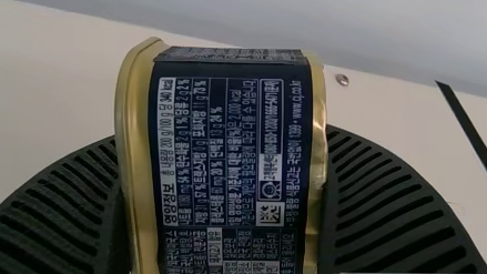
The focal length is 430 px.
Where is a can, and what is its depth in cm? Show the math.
Location: (221, 125)
Endpoints: (126, 202), (321, 196)
Size in pixels = sqrt((321 - 126)^2 + (202 - 196)^2) = 195 px
Physical size: about 4.6 cm
Depth = focal length * physical size / size in pixels = 430 * 4.6 / 195 = 10.1 cm
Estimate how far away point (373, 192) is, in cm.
9.9
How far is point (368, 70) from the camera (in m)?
0.490
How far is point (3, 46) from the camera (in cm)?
25.2
